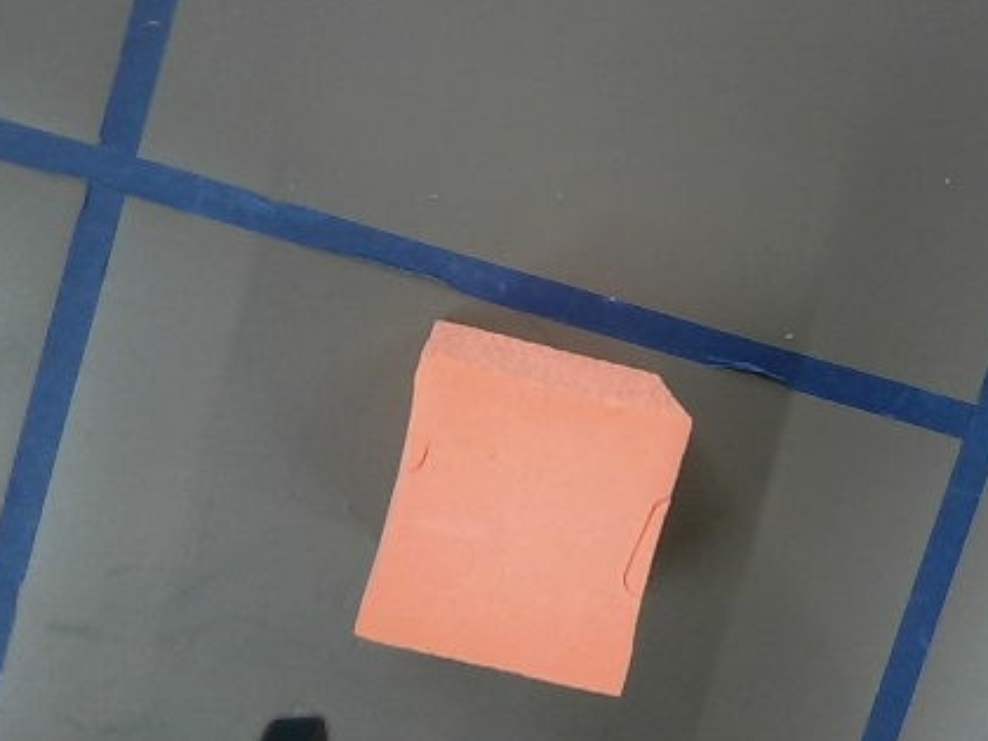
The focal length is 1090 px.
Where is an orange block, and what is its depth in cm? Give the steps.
Pixel: (539, 452)
Edges: (397, 477), (655, 542)
Apparent size = sqrt((655 - 397)**2 + (542 - 477)**2) = 266 px
Physical size ~ 5.5 cm
Distance = focal length * physical size / apparent size = 1090 * 5.5 / 266 = 22.5 cm
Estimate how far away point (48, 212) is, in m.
0.269
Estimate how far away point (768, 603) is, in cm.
29.3
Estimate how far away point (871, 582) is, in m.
0.294
